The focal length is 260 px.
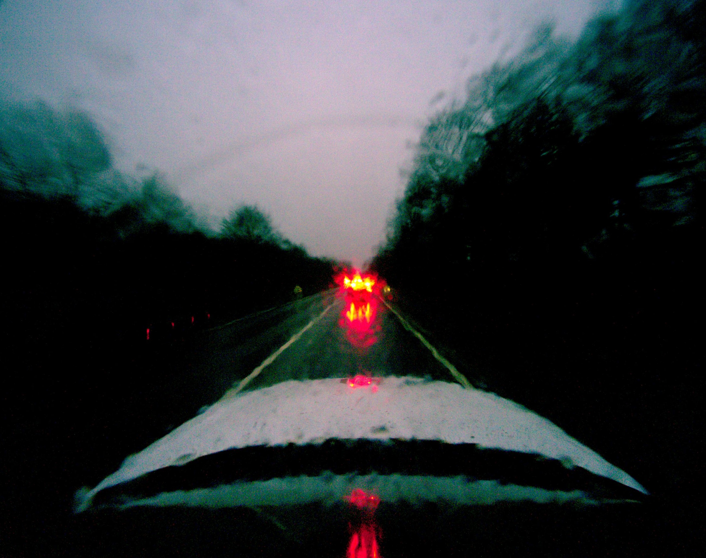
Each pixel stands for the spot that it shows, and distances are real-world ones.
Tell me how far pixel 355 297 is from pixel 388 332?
14.1 m

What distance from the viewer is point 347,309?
21.2 metres

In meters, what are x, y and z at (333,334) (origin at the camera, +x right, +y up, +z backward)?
(-0.66, -1.53, -7.19)

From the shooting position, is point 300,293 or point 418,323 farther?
point 300,293

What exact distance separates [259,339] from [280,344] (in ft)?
2.34

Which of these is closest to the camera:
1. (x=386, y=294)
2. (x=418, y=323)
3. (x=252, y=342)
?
(x=252, y=342)

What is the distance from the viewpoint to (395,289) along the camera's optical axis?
24.1 m

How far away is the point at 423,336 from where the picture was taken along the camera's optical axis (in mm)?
6765

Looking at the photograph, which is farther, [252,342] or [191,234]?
[191,234]

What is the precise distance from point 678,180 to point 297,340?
44.7 ft

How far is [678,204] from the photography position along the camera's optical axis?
8586 millimetres

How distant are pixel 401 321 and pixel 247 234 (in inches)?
1032

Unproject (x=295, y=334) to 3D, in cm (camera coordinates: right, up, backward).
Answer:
(-169, -154, -721)

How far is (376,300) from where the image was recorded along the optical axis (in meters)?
21.3

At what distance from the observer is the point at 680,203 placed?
8708 millimetres

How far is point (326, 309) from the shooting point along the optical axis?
13.5 m

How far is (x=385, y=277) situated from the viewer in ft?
79.6

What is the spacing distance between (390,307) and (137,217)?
1543cm

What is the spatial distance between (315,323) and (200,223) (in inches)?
683

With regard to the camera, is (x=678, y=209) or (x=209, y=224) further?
(x=209, y=224)

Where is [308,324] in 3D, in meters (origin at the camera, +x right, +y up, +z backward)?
(-1.66, -1.53, -8.79)

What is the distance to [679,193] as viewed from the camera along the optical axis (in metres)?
8.42

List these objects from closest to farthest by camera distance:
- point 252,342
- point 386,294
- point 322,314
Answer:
point 252,342, point 322,314, point 386,294
